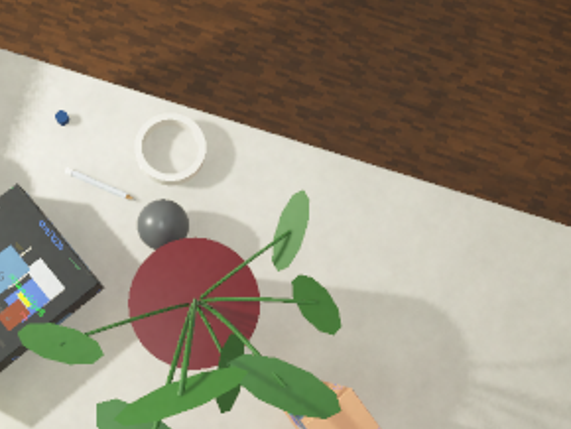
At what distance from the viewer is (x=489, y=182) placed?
1597mm

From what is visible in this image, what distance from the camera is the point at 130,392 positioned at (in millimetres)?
742

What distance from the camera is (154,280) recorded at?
25.61 inches

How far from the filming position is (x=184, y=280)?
656mm

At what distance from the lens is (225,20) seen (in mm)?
1579
